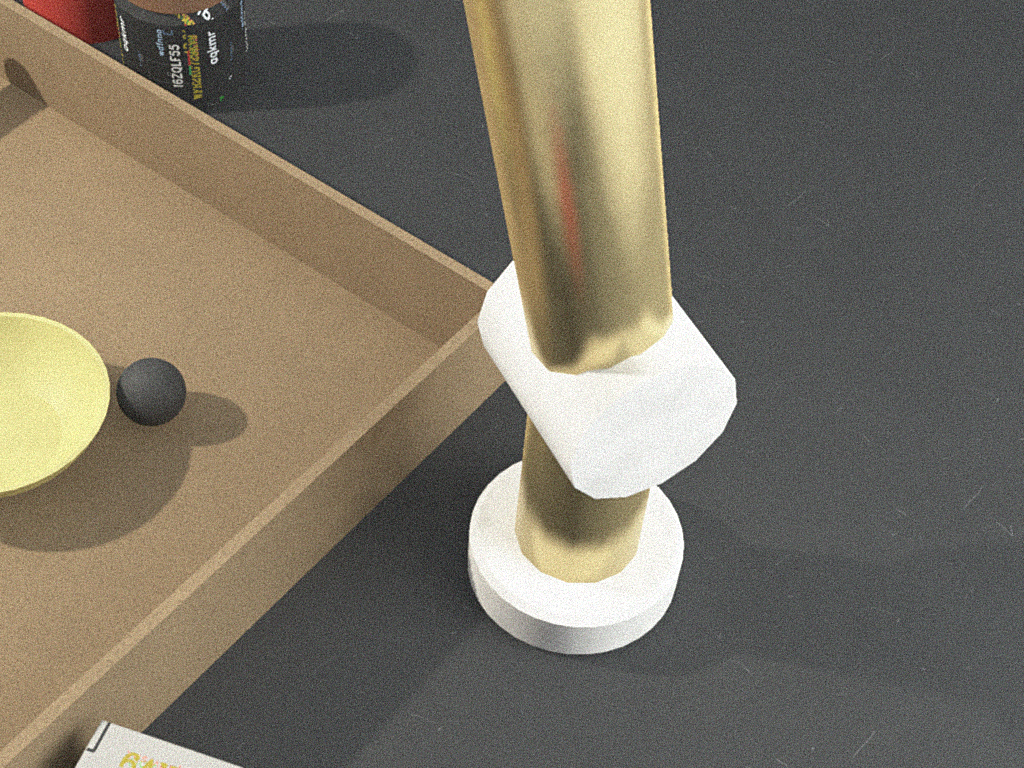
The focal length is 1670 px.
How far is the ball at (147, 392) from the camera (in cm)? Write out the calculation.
Real span ≈ 3.9 cm
Edges: (116, 392), (185, 392)
Apparent span = 185 − 116 = 69 px
Depth = focal length × real span / apparent span = 1670 × 3.9 / 69 = 94.4 cm
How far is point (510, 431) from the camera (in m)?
0.99
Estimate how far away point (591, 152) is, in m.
0.63
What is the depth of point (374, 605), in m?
0.91
